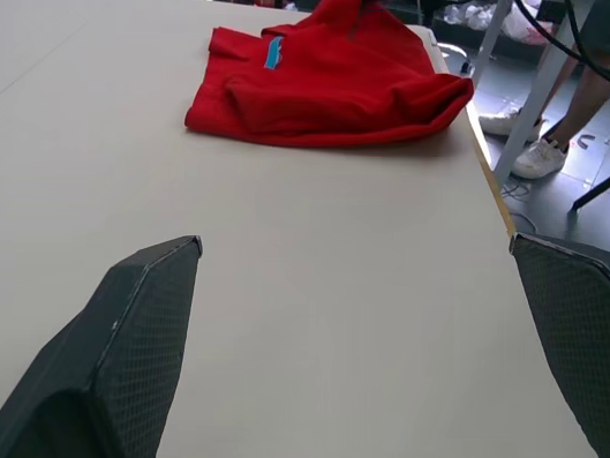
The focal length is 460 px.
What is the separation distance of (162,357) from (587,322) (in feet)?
0.229

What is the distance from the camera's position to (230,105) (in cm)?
36.2

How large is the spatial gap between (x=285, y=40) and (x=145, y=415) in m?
0.453

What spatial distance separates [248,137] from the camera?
1.118ft

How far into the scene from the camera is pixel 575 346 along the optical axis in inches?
3.08

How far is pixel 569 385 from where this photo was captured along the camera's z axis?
8.1 centimetres

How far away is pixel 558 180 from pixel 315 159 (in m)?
1.458

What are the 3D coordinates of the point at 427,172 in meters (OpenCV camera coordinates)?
(0.090, -0.042, 0.337)

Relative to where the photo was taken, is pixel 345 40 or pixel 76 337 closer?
pixel 76 337

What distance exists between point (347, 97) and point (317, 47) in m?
0.118

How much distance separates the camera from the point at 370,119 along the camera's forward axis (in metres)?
0.352

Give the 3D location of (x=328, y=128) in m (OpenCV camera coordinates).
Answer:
(0.017, -0.077, 0.350)

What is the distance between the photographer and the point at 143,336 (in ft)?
0.226

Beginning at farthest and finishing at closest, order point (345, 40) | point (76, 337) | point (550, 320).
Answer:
point (345, 40) → point (550, 320) → point (76, 337)

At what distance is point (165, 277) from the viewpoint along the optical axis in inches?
3.14

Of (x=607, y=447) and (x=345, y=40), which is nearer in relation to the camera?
(x=607, y=447)

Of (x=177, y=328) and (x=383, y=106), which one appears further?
(x=383, y=106)

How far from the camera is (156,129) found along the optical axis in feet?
1.123

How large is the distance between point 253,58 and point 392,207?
9.58 inches

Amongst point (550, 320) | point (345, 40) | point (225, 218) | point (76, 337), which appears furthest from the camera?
point (345, 40)

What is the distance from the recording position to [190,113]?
1.137 ft

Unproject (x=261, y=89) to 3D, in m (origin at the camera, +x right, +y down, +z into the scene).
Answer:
(-0.034, -0.108, 0.350)

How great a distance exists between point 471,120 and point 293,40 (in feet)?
0.639
